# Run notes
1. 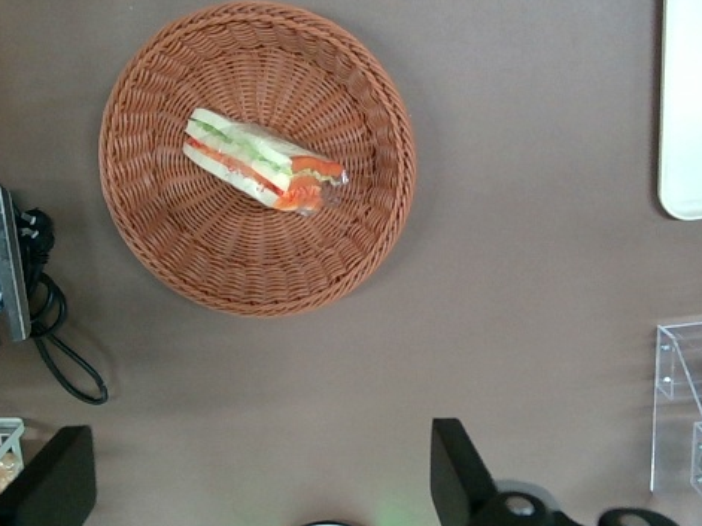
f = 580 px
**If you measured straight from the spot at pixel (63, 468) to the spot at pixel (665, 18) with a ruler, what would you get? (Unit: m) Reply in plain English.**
As the crow flies, the spot at pixel (63, 468) to the spot at pixel (665, 18) is 0.612m.

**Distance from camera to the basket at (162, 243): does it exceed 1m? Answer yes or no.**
no

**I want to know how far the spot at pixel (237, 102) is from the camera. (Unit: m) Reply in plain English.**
From the viewpoint of this photo, the spot at pixel (237, 102) is 0.556m away.

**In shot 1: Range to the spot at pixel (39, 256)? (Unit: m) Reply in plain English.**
The spot at pixel (39, 256) sits 0.584m from the camera.

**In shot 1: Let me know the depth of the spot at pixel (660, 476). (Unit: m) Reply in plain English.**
The spot at pixel (660, 476) appears at a camera distance of 0.696m.

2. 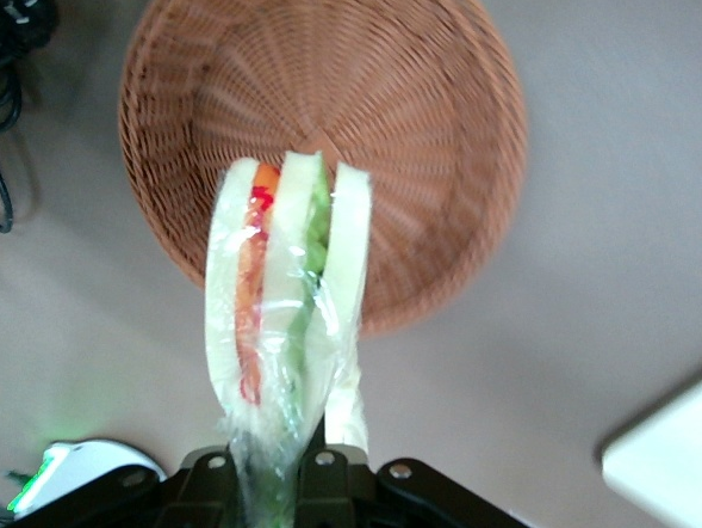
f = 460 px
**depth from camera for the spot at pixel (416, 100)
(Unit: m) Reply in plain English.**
The photo places the spot at pixel (416, 100) at a depth of 0.351m.

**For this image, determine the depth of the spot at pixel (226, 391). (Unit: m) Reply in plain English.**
The photo places the spot at pixel (226, 391) at a depth of 0.126m.

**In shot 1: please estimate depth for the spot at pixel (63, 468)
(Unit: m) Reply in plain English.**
The scene depth at the spot at pixel (63, 468) is 0.127m.

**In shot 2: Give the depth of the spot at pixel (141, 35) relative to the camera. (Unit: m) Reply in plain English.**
The spot at pixel (141, 35) is at a depth of 0.320m.

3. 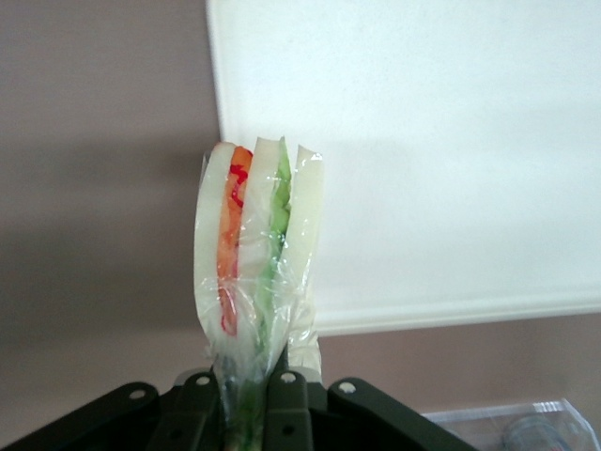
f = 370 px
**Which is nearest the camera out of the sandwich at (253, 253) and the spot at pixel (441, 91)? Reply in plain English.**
Checking the sandwich at (253, 253) against the spot at pixel (441, 91), the one with less depth is the sandwich at (253, 253).

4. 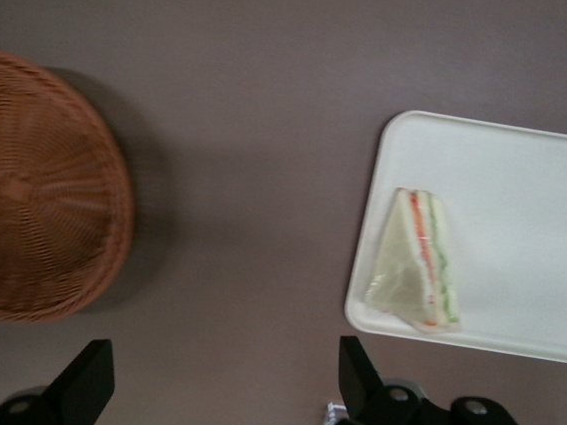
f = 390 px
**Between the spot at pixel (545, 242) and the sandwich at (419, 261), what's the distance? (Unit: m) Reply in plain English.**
As the crow flies, the spot at pixel (545, 242) to the sandwich at (419, 261) is 0.143m.

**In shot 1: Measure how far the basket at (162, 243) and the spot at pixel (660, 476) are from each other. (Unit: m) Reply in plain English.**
The distance of the basket at (162, 243) from the spot at pixel (660, 476) is about 0.628m.

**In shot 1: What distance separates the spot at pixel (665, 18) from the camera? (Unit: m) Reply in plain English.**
The spot at pixel (665, 18) has a depth from the camera of 0.537m.

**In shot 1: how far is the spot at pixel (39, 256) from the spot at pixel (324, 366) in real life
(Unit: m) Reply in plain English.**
The segment joining the spot at pixel (324, 366) and the spot at pixel (39, 256) has a length of 0.319m.

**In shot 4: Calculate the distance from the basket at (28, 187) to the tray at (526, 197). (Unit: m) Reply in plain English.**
Between the basket at (28, 187) and the tray at (526, 197), the distance is 0.564m.

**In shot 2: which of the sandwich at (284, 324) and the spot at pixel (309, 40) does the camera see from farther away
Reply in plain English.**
Between the sandwich at (284, 324) and the spot at pixel (309, 40), the more distant from the lens is the spot at pixel (309, 40).

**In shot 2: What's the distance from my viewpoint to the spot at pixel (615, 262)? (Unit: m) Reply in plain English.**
Measured from the camera, the spot at pixel (615, 262) is 0.390m away.

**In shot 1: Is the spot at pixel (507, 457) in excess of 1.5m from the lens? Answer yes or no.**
no

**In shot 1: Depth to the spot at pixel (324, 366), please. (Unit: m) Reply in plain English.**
The z-distance from the camera to the spot at pixel (324, 366) is 0.651m.

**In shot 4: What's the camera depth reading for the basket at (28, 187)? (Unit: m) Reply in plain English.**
Looking through the camera, the basket at (28, 187) is about 0.442m away.

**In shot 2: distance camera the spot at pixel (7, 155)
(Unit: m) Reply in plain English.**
The spot at pixel (7, 155) has a depth from the camera of 0.424m.

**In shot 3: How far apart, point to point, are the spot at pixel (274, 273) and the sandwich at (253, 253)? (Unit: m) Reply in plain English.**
The Euclidean distance from the spot at pixel (274, 273) to the sandwich at (253, 253) measures 0.011m.

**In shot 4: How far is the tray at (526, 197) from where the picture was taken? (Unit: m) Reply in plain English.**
The camera's distance to the tray at (526, 197) comes out to 0.428m.

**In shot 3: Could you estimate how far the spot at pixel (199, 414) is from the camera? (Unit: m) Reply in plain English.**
The spot at pixel (199, 414) has a depth from the camera of 0.093m.

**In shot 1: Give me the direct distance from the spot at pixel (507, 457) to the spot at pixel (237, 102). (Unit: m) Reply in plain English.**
The actual distance between the spot at pixel (507, 457) and the spot at pixel (237, 102) is close to 0.500m.

